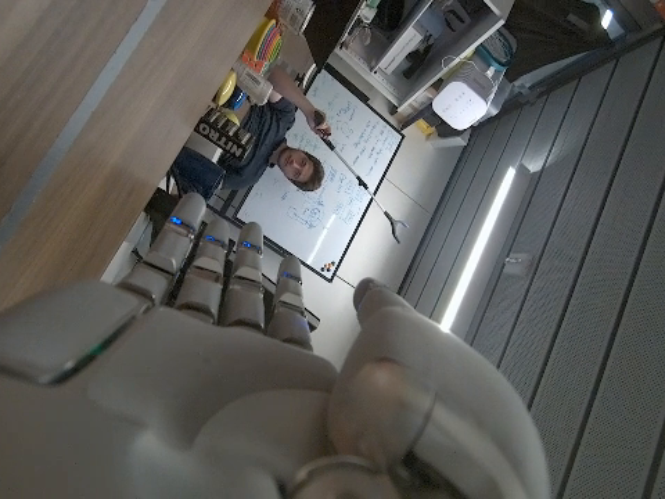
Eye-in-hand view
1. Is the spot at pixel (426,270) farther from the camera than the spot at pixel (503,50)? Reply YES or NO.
YES.
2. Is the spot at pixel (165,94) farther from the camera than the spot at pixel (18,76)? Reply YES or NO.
YES.
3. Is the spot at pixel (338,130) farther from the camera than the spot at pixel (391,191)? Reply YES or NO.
NO.
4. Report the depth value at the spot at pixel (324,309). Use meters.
Around 2.39 m.
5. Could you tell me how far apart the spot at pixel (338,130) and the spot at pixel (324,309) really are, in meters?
Around 1.22 m.
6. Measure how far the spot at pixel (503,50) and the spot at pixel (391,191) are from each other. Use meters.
Around 1.05 m.
